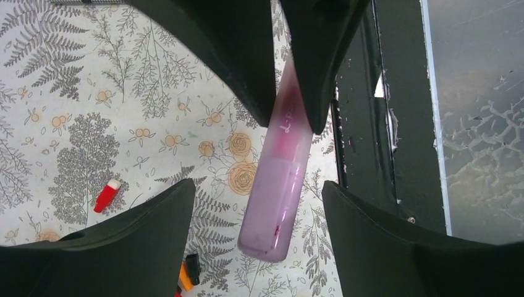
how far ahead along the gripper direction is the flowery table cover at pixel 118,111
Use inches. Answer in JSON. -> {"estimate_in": 6.0}
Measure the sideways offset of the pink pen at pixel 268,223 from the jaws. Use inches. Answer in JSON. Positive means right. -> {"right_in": 0.2}
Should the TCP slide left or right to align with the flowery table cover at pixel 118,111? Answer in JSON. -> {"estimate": "left"}
